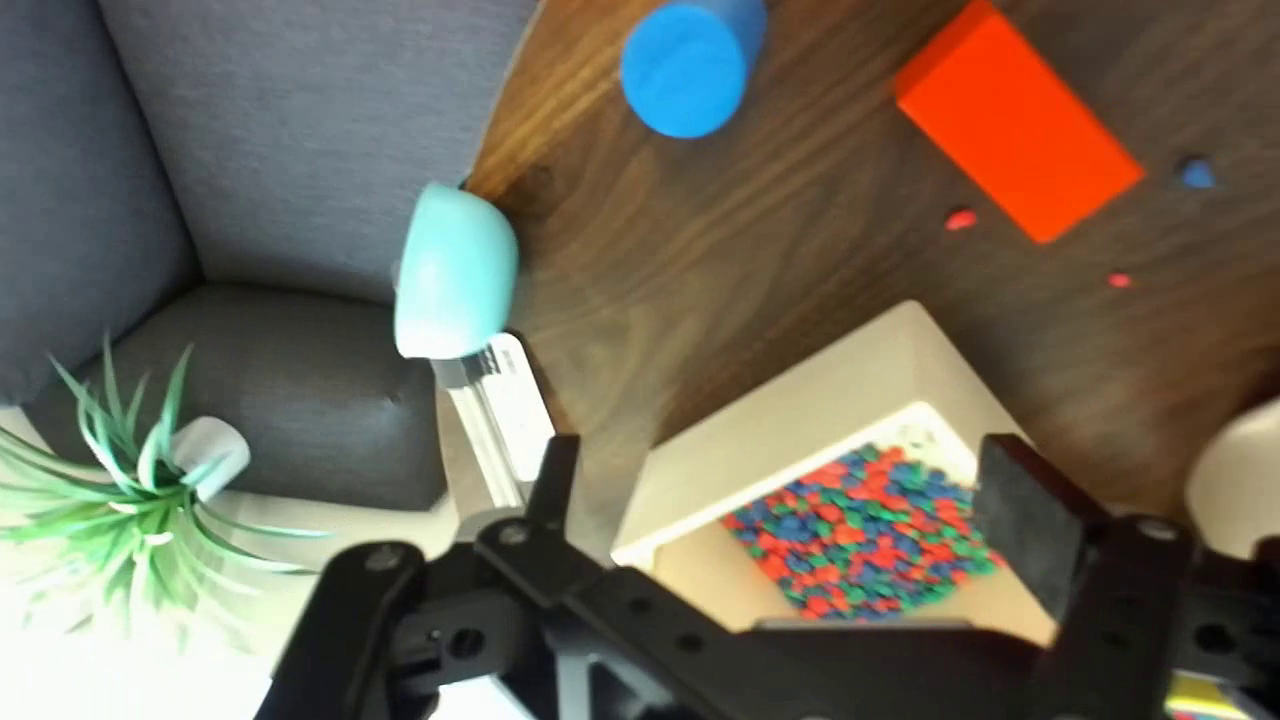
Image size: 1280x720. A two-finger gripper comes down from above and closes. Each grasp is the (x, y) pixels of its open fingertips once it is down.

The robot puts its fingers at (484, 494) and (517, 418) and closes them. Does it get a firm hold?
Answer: No

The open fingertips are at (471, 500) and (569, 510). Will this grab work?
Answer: No

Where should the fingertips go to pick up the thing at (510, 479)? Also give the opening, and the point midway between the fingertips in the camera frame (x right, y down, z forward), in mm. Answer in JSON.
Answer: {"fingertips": [[469, 466], [534, 461]], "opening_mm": 34, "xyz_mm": [-63, 43, 323]}

